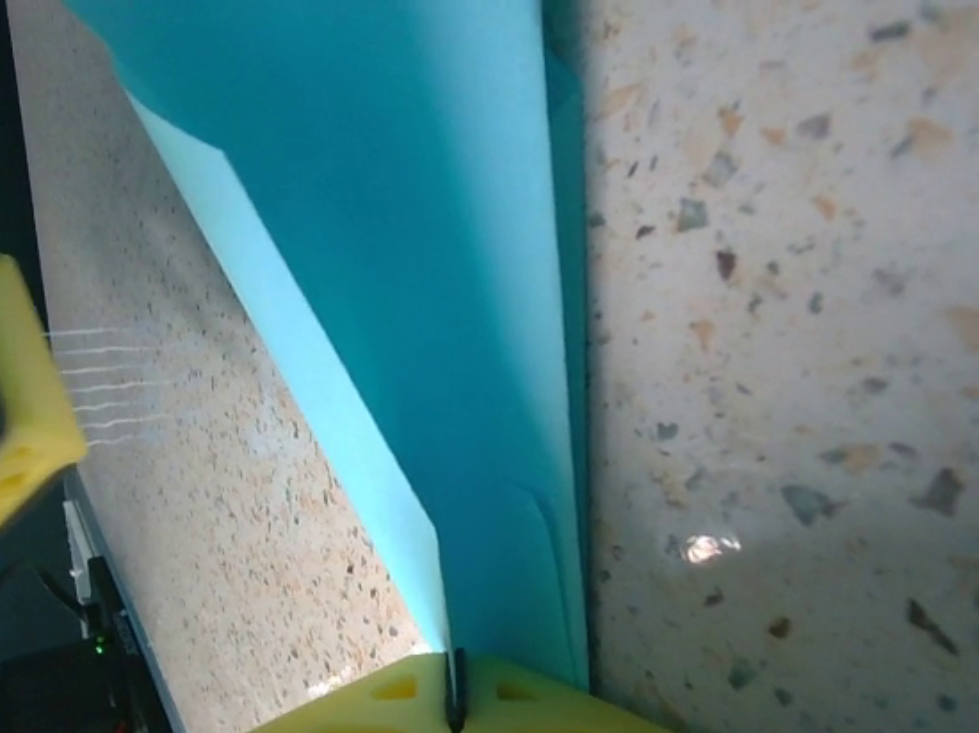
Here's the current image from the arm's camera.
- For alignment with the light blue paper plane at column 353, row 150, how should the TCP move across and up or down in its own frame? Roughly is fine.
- left: 1cm, up: 7cm
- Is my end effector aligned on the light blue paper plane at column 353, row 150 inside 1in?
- no
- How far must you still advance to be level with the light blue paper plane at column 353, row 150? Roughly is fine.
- 3cm
